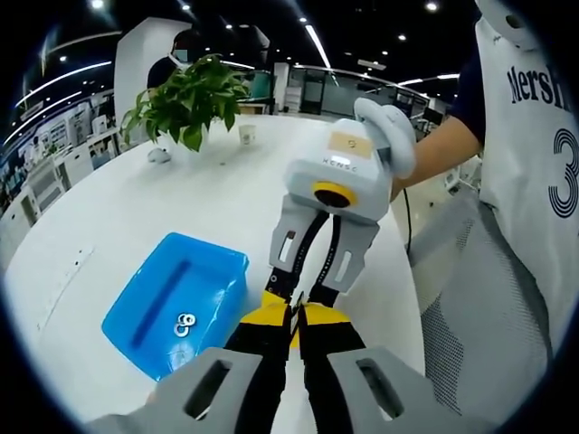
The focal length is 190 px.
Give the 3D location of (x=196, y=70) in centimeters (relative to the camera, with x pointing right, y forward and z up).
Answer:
(-27.5, 37.2, 42.1)

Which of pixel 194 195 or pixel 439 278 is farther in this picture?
pixel 194 195

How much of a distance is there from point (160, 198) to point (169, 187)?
53mm

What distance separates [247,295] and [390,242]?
0.265 meters

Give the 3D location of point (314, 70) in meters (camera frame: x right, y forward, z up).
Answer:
(0.664, 4.633, 4.575)

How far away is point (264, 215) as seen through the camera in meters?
0.353

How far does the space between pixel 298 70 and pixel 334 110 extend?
70.21 inches

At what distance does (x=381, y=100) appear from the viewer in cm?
466.1

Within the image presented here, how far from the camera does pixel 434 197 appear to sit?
7.849 feet

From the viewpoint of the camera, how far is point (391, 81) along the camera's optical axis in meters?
4.211

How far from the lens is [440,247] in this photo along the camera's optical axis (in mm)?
250

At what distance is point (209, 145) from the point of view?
2.270ft

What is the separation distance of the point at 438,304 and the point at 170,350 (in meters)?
0.364

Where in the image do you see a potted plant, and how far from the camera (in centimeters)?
[185, 103], 33.0 centimeters

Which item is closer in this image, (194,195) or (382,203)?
(382,203)

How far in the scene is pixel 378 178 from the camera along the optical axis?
0.317 feet

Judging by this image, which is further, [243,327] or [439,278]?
[439,278]

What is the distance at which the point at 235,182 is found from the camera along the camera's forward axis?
1.473ft
